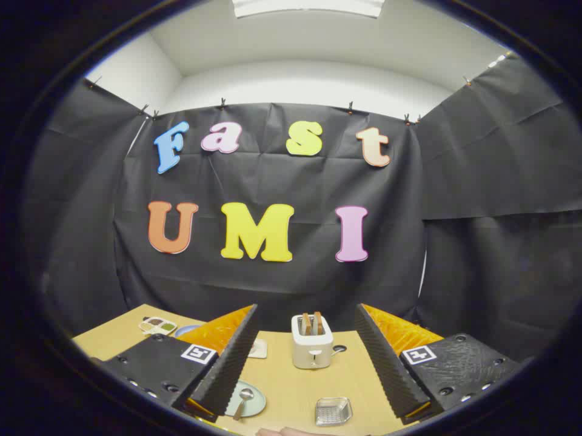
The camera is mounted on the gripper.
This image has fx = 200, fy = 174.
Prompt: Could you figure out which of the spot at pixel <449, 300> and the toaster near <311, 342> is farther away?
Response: spot at pixel <449, 300>

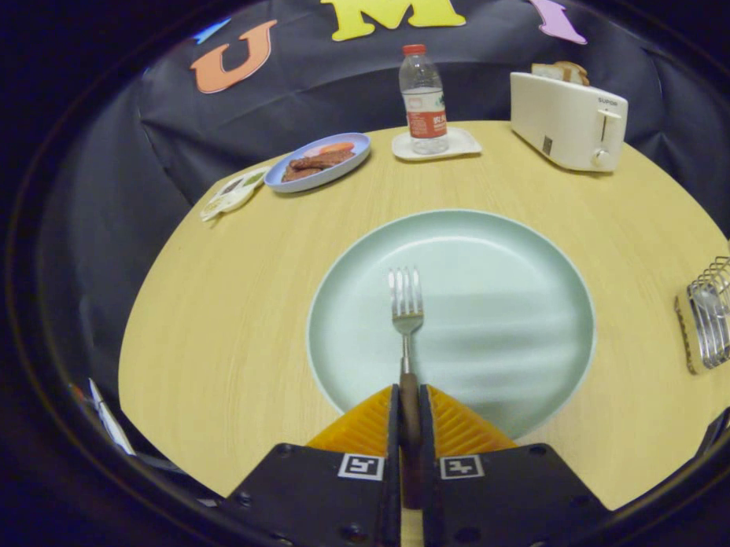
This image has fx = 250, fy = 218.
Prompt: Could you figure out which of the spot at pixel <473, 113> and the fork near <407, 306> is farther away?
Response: spot at pixel <473, 113>

